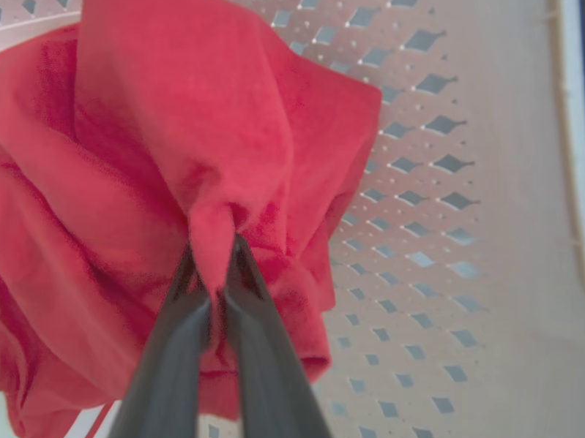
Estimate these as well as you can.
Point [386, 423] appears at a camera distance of 136 millimeters.
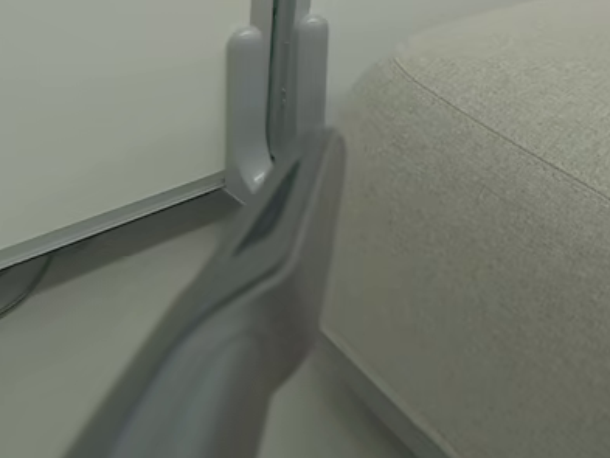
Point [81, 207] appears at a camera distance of 767 millimeters.
